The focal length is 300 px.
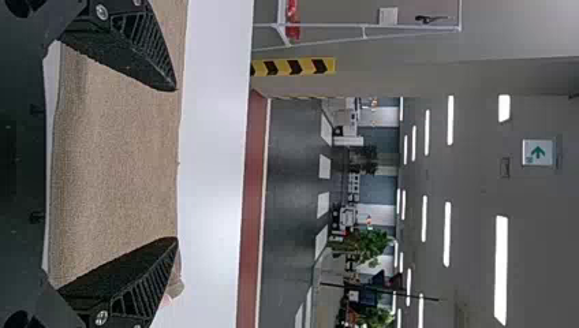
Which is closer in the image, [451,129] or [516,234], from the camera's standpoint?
[516,234]

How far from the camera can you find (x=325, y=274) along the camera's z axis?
24.109ft

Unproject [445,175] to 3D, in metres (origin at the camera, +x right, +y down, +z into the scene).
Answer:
(3.267, 0.276, 6.351)

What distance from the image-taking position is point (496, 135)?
388.2cm

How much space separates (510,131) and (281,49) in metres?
2.998

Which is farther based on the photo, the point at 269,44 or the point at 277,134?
the point at 277,134

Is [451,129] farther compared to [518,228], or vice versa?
[451,129]

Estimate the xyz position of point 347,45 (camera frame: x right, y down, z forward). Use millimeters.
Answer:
(386, -843, 2130)

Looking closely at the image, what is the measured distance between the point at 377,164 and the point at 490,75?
891.2 cm

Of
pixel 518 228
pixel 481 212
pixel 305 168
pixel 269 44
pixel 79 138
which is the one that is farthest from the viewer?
pixel 305 168

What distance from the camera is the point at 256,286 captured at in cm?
317.1

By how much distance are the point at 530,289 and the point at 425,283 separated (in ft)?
17.199

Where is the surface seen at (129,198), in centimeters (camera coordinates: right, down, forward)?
(-17.9, 3.9, 32.0)

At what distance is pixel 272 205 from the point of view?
363.1 cm

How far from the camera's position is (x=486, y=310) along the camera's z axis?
154.12 inches

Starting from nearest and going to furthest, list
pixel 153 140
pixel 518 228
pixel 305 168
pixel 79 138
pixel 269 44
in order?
pixel 79 138
pixel 153 140
pixel 269 44
pixel 518 228
pixel 305 168

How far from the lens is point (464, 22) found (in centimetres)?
195.0

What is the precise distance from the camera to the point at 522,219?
3142 millimetres

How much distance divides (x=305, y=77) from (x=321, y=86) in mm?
258

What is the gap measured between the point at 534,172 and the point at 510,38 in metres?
1.740

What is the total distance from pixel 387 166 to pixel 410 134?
145.9cm

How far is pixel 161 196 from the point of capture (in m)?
0.371

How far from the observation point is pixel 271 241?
363.7 cm
